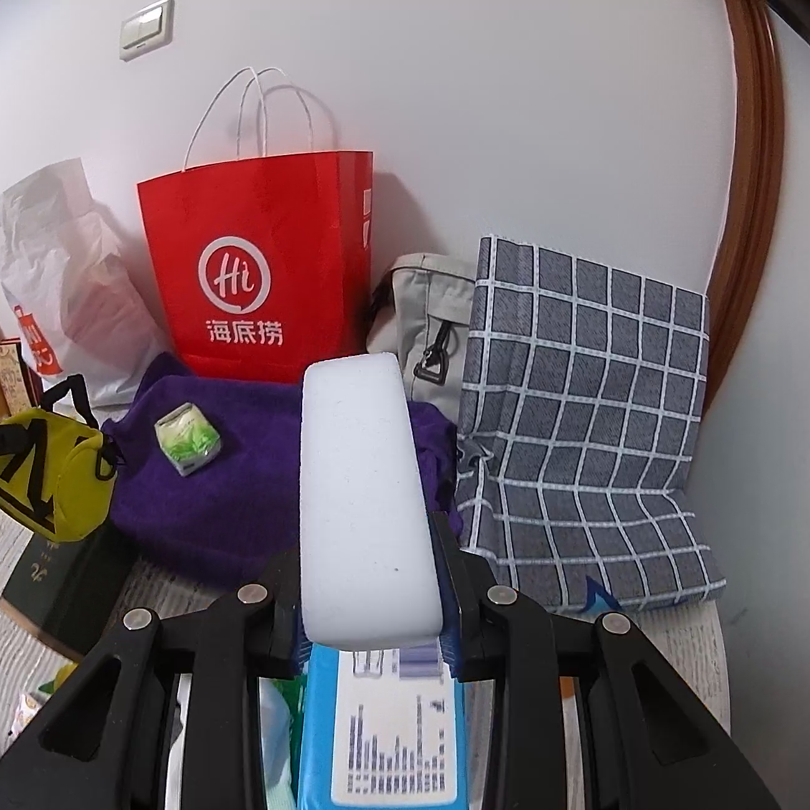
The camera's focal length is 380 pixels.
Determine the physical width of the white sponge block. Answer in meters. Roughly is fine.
0.03
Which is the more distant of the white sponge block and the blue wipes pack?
blue wipes pack
